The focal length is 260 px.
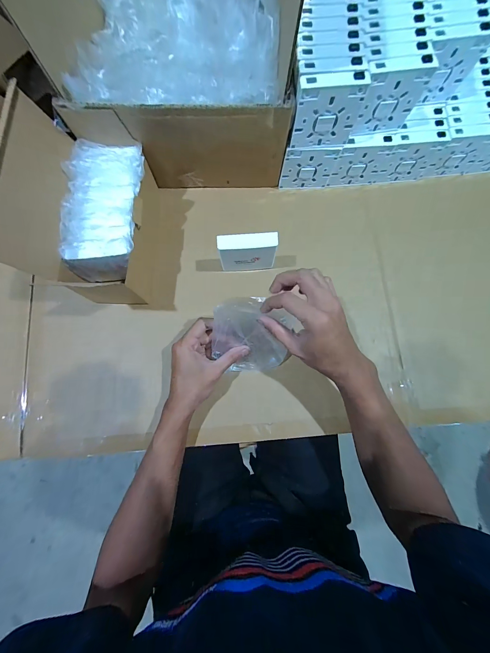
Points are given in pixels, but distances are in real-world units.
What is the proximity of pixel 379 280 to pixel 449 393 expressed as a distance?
0.679 feet

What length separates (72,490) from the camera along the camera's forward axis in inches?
42.59

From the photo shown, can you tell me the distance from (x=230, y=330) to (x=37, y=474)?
1229mm

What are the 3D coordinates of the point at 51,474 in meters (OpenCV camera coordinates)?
(-0.788, 0.606, 1.079)

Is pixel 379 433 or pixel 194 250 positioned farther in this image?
pixel 194 250

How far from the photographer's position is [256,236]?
1.236 ft

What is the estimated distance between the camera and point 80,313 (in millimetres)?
439

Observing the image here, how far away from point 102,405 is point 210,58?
1.823 feet

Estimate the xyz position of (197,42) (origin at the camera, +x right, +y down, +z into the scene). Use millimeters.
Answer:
(-70, -414, 386)

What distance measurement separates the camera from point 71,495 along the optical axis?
1.08 m

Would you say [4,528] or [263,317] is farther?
[4,528]

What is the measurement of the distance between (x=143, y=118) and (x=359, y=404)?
0.46 metres

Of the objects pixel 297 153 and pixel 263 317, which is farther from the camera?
pixel 297 153

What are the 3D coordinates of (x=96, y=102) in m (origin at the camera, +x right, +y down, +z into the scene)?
(-0.185, -0.281, 0.331)

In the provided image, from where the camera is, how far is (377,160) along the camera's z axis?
43.9 centimetres

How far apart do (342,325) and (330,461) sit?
28.6 cm

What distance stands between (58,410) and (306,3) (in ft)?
2.16

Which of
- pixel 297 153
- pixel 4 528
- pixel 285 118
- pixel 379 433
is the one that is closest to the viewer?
pixel 379 433

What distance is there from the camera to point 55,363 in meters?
0.42

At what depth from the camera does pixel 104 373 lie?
424 mm

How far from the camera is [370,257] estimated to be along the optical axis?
46.2 centimetres

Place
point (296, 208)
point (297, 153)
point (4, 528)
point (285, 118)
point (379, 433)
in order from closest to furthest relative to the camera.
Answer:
point (379, 433) → point (285, 118) → point (297, 153) → point (296, 208) → point (4, 528)

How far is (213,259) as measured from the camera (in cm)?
46.4
